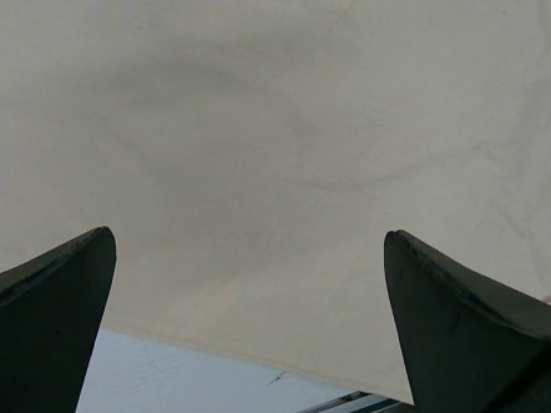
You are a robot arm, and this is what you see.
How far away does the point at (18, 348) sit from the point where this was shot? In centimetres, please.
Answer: 9.3
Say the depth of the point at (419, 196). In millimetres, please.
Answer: 353
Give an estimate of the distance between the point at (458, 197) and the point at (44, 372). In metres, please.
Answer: 0.318
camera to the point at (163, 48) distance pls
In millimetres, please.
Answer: 283
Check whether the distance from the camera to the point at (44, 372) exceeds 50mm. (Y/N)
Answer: Y
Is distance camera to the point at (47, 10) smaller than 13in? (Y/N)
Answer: Y
